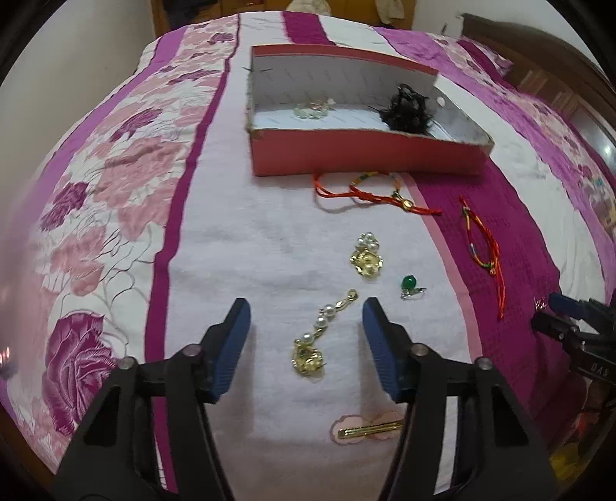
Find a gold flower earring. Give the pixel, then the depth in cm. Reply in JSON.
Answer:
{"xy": [365, 256], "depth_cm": 15.7}

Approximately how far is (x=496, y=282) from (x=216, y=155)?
0.281m

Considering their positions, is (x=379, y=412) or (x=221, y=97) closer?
(x=379, y=412)

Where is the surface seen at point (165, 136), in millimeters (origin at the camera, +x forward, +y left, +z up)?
(228, 167, 132)

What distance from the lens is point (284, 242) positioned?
161 millimetres

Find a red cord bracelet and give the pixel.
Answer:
[370,193]

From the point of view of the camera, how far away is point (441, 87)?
42.6 cm

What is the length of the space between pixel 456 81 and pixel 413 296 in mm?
816

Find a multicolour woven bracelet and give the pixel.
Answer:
(482, 246)

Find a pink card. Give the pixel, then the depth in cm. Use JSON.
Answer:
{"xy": [368, 427], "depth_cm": 9.9}

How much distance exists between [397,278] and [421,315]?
30 mm

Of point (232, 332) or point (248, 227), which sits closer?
point (232, 332)

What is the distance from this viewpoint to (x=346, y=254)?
158 millimetres

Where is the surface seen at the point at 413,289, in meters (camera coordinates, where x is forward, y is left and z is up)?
(0.145, -0.073, -0.029)

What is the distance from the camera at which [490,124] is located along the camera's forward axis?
0.335 metres

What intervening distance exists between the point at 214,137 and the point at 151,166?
7.7 cm

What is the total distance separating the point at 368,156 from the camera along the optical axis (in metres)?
0.188

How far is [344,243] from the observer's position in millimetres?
163

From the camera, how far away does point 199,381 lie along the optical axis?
63 mm

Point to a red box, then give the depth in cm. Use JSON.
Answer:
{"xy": [365, 152], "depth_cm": 18.4}

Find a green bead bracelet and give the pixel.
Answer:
[312, 110]

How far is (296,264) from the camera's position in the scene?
0.501 ft

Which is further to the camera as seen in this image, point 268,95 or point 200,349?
point 268,95
